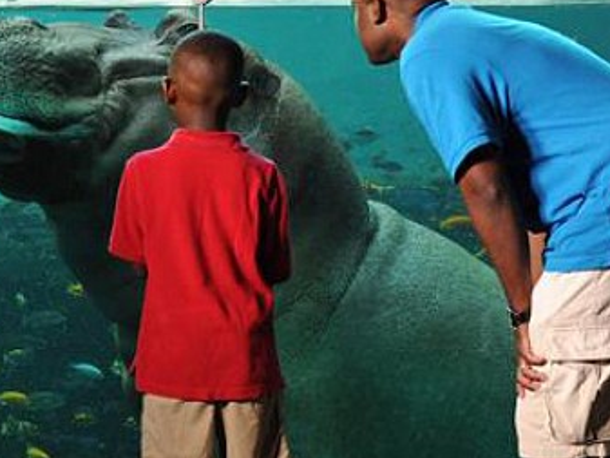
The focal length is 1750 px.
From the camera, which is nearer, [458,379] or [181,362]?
[181,362]

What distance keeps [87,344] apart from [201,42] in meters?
1.47

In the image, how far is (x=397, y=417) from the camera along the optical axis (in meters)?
4.80

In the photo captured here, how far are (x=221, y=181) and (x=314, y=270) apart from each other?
1.24 metres

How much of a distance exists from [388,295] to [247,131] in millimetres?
606

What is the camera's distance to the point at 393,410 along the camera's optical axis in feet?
15.7

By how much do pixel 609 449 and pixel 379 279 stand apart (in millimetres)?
1379

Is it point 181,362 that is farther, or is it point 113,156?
point 113,156

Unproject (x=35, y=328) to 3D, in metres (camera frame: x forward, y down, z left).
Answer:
(4.84, 0.28, 0.75)

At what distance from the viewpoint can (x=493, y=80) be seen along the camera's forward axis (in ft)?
11.5

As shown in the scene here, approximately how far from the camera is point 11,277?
16.0ft

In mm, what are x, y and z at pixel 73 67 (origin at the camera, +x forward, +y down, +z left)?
(4736, -439, 631)

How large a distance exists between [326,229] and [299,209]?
0.31 feet

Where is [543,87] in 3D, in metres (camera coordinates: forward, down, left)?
(3.54, -0.28, -0.48)

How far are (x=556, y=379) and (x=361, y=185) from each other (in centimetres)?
151

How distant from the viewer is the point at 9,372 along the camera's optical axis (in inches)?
191

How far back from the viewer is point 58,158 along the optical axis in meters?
4.77

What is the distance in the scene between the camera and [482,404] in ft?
15.7

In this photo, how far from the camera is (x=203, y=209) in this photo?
145 inches

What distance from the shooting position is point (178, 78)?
368 centimetres
